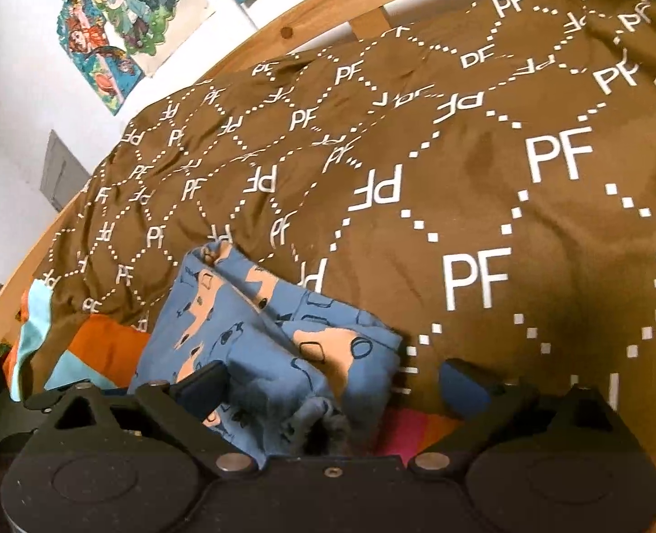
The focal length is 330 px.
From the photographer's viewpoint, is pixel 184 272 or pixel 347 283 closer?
pixel 347 283

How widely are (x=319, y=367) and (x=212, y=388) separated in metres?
0.05

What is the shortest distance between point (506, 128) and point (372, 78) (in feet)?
0.71

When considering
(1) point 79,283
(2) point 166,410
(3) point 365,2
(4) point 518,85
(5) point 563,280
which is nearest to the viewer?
(2) point 166,410

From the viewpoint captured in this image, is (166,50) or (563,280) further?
(166,50)

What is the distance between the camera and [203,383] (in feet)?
0.36

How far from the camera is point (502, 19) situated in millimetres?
203

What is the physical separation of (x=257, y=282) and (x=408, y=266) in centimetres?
11.0

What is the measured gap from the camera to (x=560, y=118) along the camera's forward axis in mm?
120

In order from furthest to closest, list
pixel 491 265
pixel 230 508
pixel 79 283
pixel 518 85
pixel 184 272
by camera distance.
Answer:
pixel 79 283, pixel 184 272, pixel 518 85, pixel 491 265, pixel 230 508

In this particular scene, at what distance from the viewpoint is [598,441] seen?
0.05 m

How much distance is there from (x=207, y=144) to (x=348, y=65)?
0.20 m

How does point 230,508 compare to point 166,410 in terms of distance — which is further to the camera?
point 166,410

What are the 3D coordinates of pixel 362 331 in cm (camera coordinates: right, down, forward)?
(1.6, 3.0, 15.2)

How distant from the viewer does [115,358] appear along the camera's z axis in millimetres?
324

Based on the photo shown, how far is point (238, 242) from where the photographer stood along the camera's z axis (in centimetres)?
30.6

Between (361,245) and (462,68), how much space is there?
0.630 feet

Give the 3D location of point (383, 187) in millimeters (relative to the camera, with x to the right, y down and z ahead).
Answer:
(30, -43, 180)

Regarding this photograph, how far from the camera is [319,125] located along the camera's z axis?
330 millimetres

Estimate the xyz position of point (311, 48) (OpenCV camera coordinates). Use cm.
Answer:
(-2.4, -29.8, 39.3)

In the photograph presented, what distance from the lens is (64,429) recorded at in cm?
5.5

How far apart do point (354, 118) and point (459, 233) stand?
0.21 m

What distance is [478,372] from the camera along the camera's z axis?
105 millimetres
